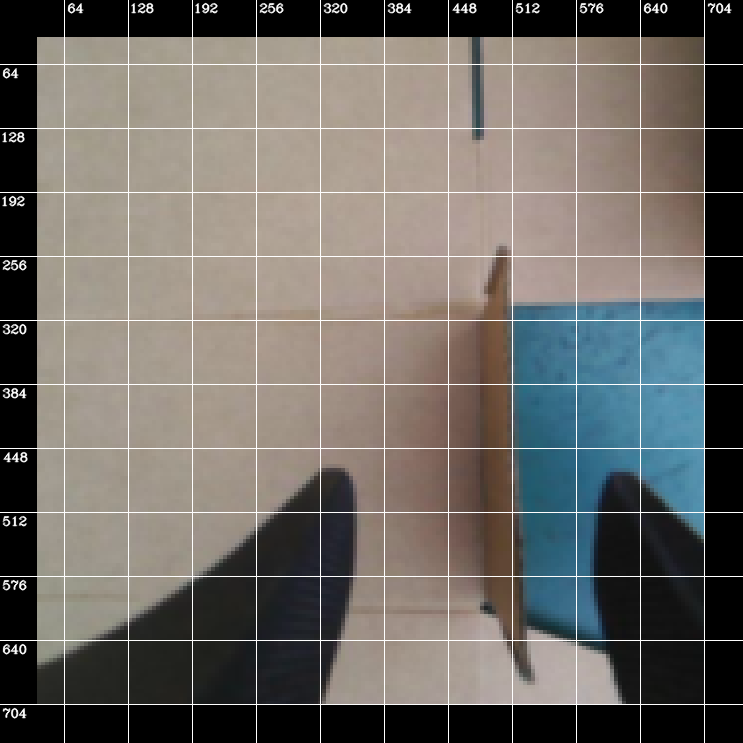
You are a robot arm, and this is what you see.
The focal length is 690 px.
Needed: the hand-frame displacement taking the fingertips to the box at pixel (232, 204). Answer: Left: 0.088m, up: 0.030m, forward: 0.152m
